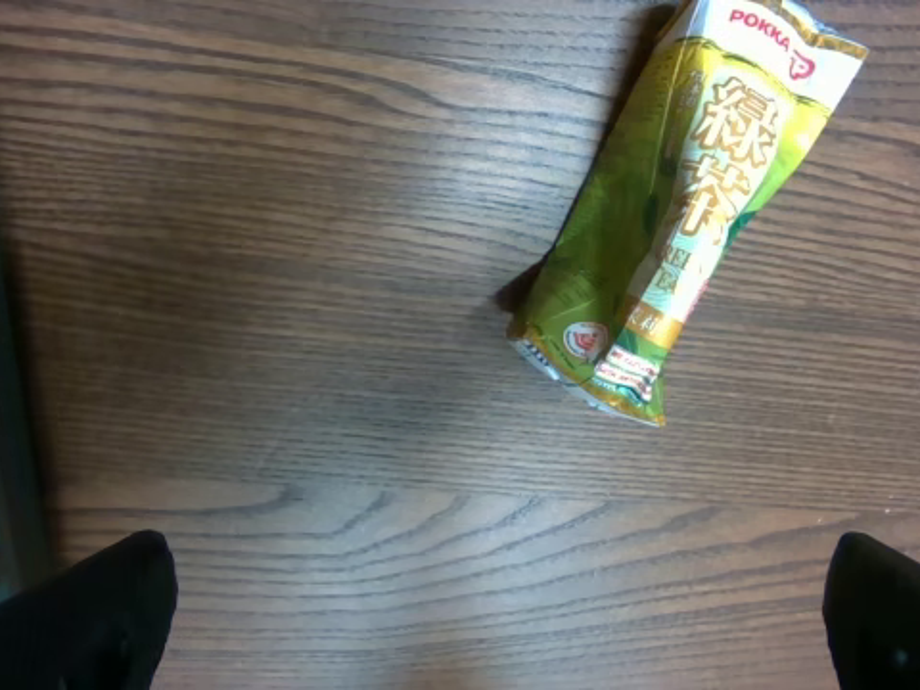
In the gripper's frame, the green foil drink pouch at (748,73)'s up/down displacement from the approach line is 65 mm up.
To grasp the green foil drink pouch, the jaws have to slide right.
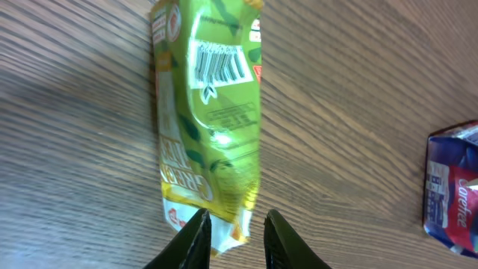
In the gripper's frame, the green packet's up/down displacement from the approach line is 69 mm up.
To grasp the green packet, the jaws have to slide left.
